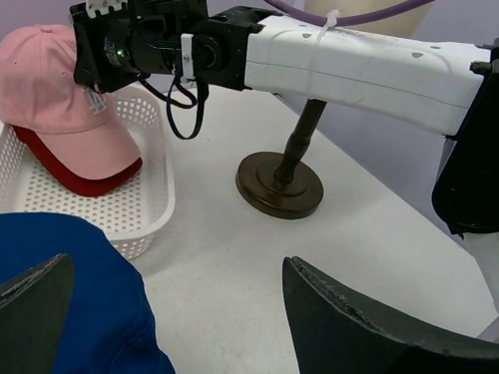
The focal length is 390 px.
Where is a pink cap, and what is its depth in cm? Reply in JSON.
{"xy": [36, 94], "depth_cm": 52.4}
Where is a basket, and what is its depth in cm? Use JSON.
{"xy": [16, 184], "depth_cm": 57.3}
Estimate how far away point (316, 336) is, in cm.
11.0
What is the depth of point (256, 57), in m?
0.34
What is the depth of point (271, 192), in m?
0.65
